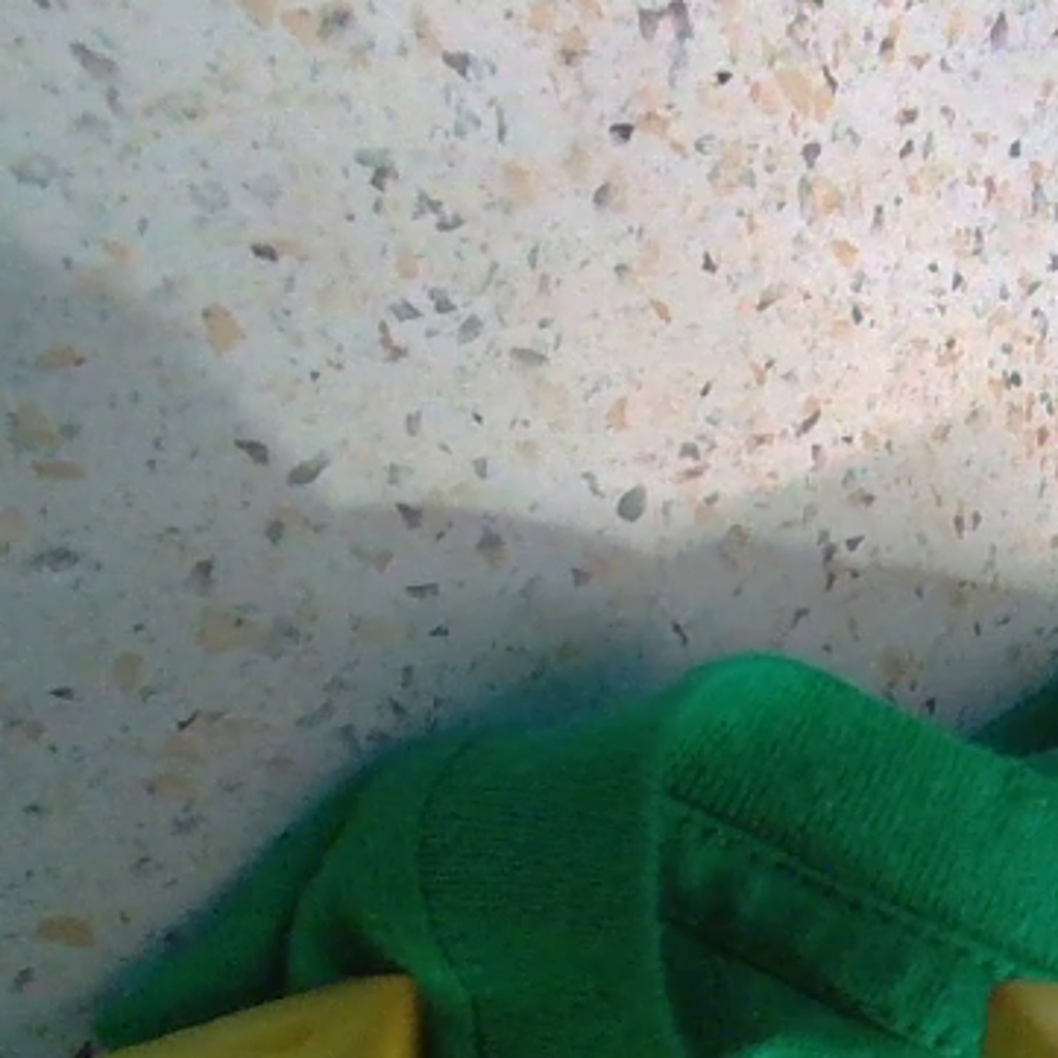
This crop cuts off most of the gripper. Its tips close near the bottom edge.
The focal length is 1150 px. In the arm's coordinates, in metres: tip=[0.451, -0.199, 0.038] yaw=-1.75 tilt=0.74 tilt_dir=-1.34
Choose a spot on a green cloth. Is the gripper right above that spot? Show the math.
Green cloth: at (704, 924)
Spot straight below the gripper: (698, 1041)
Gap right in the picture: about 0.003 m
Gap up in the picture: about 0.009 m
Picture right, in the arm's axes = (cos(yaw), sin(yaw)) = (cos(-1.75), sin(-1.75)) = (-0.178, -0.984)
Picture up, in the arm's axes = (-sin(yaw), cos(yaw)) = (0.984, -0.178)
Move = gap right * picture right + gap up * picture up = 0.003 * (-0.178, -0.984) + 0.009 * (0.984, -0.178) = (0.008, -0.005) m
New position = tip + move = (0.451, -0.199) + (0.008, -0.005) = (0.459, -0.204) m
Distance to move = sqrt(0.008^2 + (-0.005)^2) = 0.009 m
Lined up (within 0.02 m)? 0.009 < 0.02, so yes
